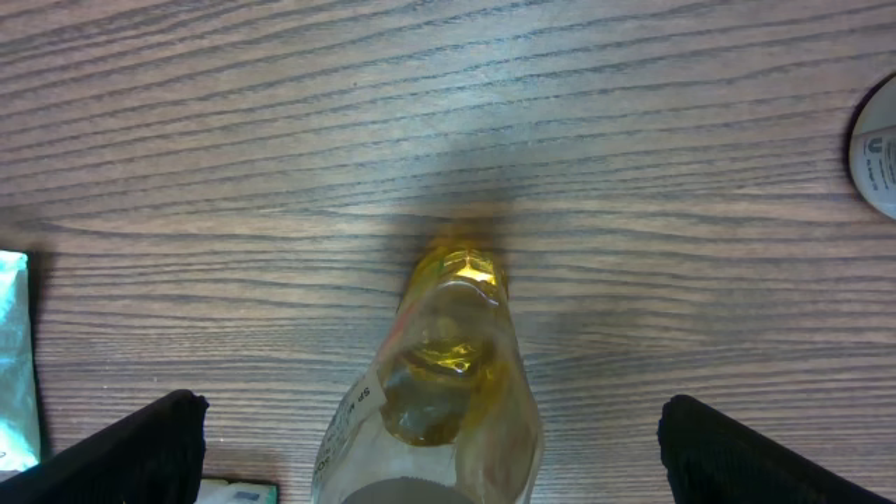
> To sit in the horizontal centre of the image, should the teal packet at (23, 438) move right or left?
right
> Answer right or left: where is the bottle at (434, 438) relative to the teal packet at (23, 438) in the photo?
right
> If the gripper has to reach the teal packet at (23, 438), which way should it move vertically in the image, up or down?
down
